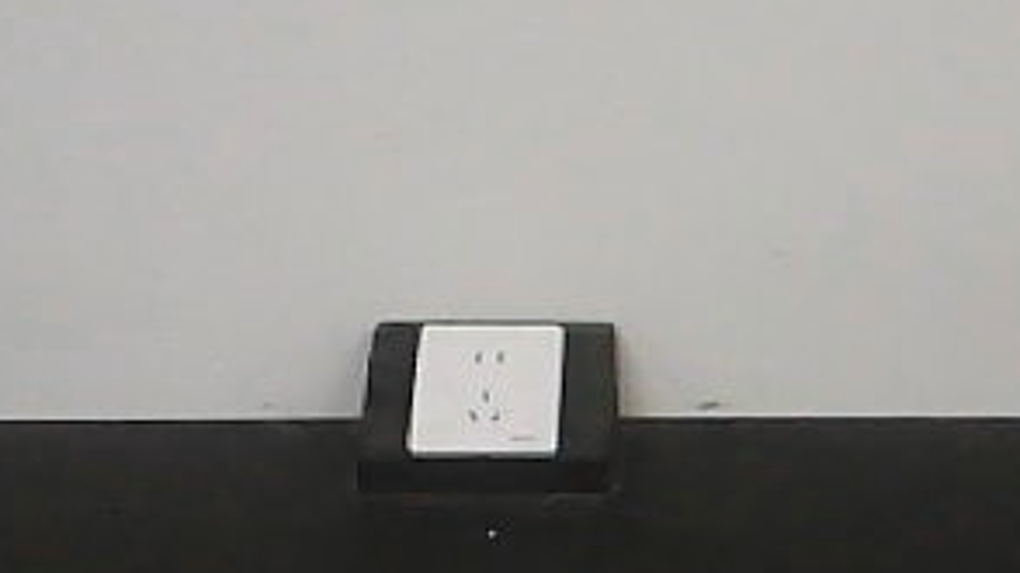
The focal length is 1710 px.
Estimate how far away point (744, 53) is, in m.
0.98
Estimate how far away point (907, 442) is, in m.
1.05
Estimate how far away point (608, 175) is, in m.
1.01
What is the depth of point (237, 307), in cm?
104.2
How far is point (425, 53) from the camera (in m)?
0.97
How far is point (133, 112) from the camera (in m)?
0.99
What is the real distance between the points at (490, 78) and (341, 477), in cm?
25.2
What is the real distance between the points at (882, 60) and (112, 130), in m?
0.45
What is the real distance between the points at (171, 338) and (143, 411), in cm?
5.8
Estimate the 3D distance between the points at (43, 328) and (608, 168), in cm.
36.7
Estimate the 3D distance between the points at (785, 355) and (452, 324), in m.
0.20
